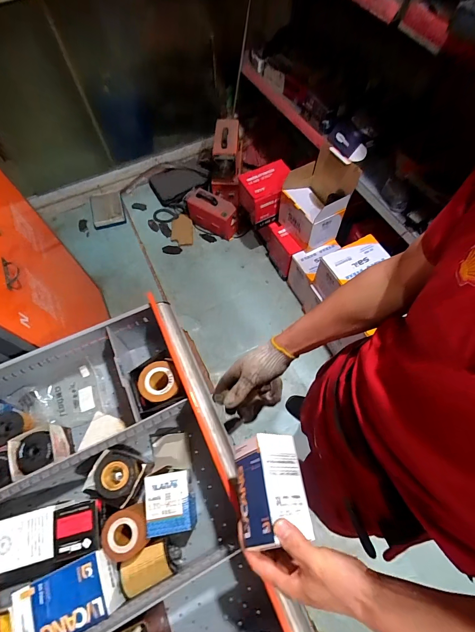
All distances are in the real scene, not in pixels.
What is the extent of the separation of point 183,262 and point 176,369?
4.313ft

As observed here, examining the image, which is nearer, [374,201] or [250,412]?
[250,412]

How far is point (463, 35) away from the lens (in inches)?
28.71

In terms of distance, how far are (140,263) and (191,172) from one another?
77.3cm

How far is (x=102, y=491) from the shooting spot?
54.2cm

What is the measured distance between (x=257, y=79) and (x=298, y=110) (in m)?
0.455

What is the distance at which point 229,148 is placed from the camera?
1.737 metres

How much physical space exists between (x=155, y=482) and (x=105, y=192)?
6.648 ft

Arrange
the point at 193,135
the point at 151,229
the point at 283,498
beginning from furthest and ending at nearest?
the point at 193,135 → the point at 151,229 → the point at 283,498

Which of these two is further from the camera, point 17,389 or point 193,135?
point 193,135

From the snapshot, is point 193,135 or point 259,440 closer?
point 259,440

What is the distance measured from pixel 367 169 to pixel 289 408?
109.6 centimetres

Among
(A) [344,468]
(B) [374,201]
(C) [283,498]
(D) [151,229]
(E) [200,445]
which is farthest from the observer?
(D) [151,229]

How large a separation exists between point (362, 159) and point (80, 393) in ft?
4.413

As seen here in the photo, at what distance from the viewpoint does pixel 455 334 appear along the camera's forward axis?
0.884 feet

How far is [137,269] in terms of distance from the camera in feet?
6.058

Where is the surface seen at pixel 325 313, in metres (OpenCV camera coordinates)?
(0.154, -0.004, 0.551)

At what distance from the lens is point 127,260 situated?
1.849m

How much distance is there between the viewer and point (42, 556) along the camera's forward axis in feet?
1.693

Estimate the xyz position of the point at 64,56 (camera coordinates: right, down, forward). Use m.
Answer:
(-0.902, -1.359, 1.653)

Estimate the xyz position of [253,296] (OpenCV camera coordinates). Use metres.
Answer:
(0.092, -0.113, 1.794)

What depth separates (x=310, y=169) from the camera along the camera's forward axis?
1.461 meters

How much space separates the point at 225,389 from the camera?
634mm
